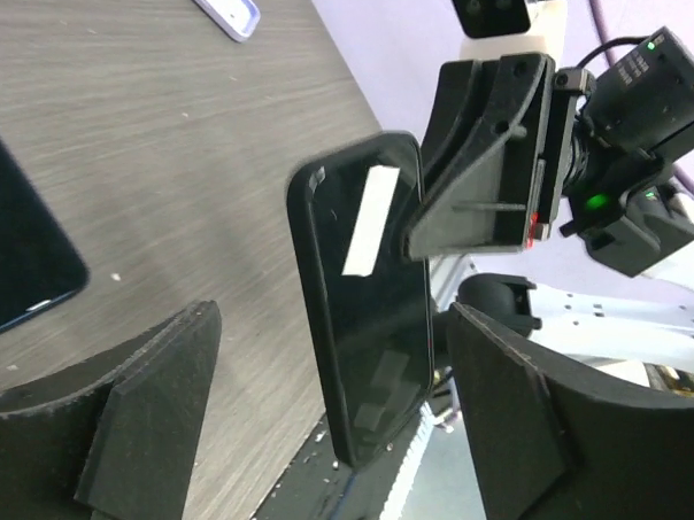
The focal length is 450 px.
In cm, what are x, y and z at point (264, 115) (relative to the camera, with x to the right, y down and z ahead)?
(-8.9, -15.7, 48.7)

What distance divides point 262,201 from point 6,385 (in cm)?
25.7

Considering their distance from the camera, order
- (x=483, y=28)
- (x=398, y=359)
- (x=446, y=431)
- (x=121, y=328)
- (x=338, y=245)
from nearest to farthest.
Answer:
(x=338, y=245)
(x=398, y=359)
(x=483, y=28)
(x=121, y=328)
(x=446, y=431)

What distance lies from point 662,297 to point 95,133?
0.764 m

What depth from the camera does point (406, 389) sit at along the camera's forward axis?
23.1cm

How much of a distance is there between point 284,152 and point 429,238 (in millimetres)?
320

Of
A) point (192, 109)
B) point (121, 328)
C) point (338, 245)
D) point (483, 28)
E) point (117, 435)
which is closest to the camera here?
point (117, 435)

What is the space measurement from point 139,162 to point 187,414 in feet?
0.920

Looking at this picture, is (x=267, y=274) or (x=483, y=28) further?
(x=267, y=274)

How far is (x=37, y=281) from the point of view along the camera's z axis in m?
0.251

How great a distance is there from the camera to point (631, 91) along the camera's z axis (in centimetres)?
25.6

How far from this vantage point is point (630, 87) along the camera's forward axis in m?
0.256

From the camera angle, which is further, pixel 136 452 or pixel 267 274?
pixel 267 274

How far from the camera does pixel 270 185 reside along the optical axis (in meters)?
0.454

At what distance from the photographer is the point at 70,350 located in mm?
261

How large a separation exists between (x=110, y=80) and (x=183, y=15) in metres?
0.141

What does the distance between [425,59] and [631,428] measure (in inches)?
27.60

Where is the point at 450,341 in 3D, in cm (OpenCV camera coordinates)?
(3.4, 2.7, 14.8)

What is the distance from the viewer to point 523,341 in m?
0.107

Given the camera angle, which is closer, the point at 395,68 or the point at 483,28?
the point at 483,28

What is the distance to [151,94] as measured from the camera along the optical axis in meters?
0.375

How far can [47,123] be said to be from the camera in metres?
0.298

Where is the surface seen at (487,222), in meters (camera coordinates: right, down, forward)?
(0.074, -0.020, 0.239)
